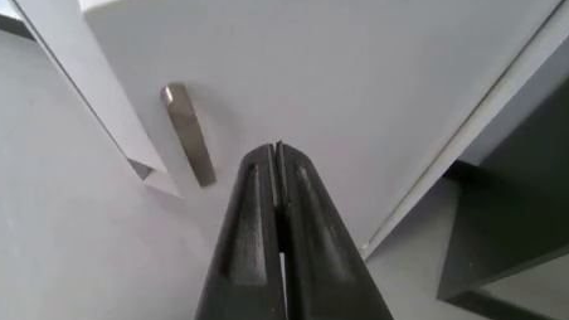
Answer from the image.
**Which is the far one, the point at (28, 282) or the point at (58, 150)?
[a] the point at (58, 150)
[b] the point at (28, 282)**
[a]

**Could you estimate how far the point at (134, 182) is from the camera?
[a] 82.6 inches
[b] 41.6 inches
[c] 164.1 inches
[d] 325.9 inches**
[b]

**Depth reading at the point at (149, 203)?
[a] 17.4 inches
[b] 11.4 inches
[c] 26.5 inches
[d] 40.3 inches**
[d]

